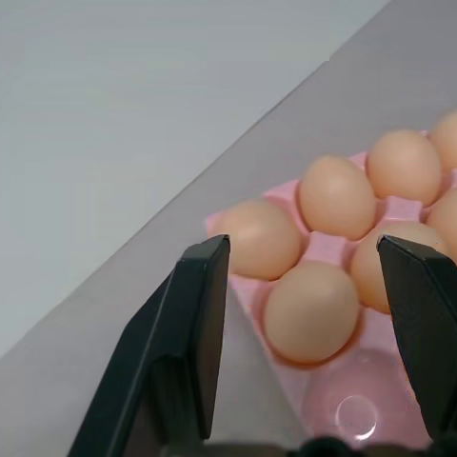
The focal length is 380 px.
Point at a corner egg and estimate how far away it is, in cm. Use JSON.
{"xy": [311, 308], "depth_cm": 14.4}
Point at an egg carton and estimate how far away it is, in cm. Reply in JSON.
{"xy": [354, 397], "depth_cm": 14.7}
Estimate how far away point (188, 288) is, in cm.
7.1
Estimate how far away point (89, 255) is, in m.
0.209
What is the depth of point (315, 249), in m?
0.173
